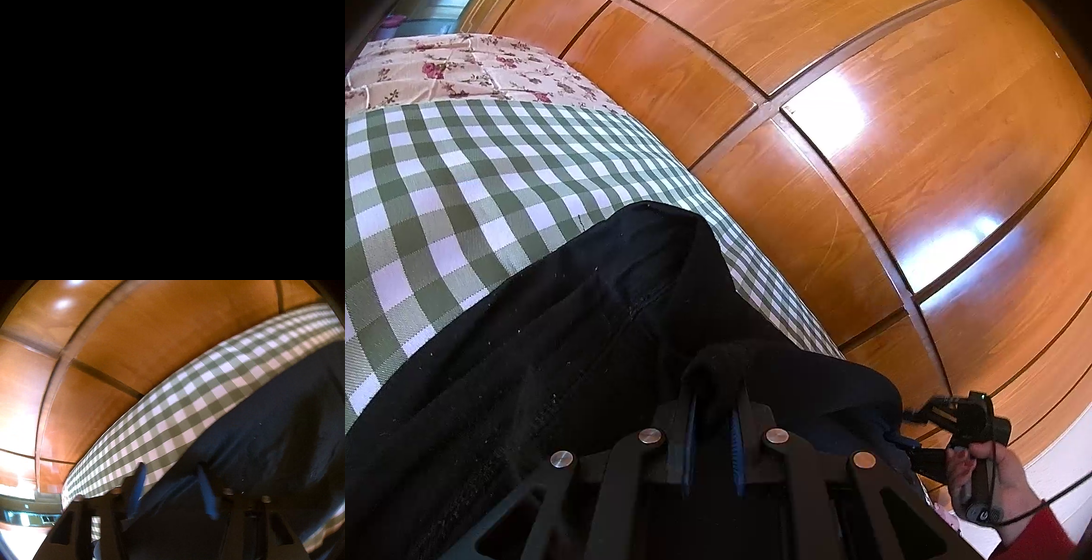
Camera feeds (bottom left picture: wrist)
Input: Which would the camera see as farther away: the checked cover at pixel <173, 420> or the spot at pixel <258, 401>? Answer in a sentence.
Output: The checked cover at pixel <173, 420> is deeper.
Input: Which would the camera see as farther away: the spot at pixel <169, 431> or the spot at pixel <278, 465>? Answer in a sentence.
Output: The spot at pixel <169, 431> is deeper.
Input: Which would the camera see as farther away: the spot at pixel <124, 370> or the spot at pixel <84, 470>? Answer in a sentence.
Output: The spot at pixel <84, 470> is deeper.
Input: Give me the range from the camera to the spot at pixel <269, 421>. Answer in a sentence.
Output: I'd say 4.4 in.
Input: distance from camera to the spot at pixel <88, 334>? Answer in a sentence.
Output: The depth is 4.4 in.
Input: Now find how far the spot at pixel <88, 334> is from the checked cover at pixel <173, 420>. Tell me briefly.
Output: Close to 6.5 in.
